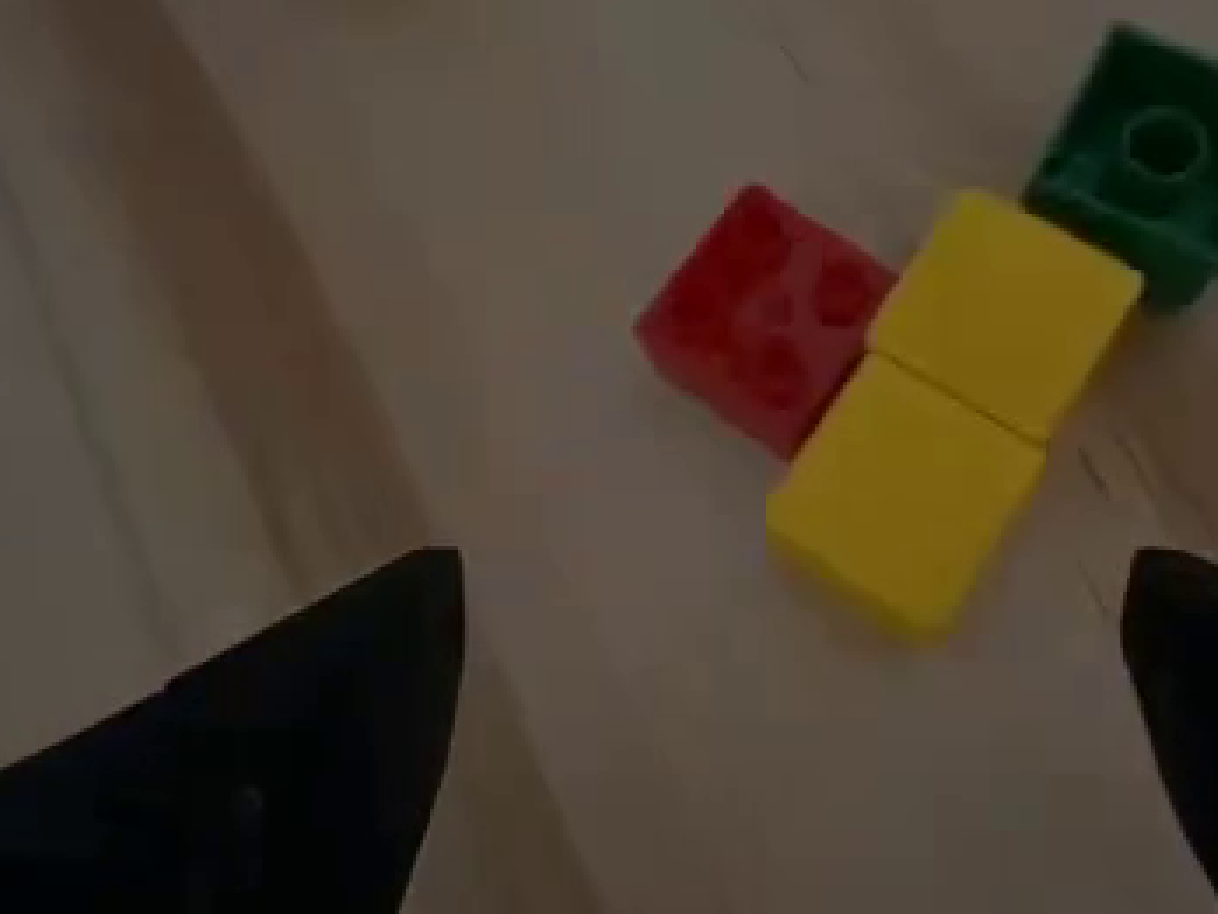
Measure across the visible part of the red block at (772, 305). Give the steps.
True span ≈ 3.5 cm
Opposite edges: (705, 404), (826, 228)
Apparent span = √((826 − 705)² + (404 − 228)²) = 214 px
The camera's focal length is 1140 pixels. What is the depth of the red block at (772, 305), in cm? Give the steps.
Distance from the camera = focal length × true span / apparent span = 1140 × 3.5 / 214 = 18.6 cm
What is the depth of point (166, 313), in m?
0.217
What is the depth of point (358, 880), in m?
0.079
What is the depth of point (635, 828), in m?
0.180
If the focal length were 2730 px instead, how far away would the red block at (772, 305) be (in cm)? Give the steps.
Distance from the camera = focal length × true span / apparent span = 2730 × 3.5 / 214 = 44.6 cm
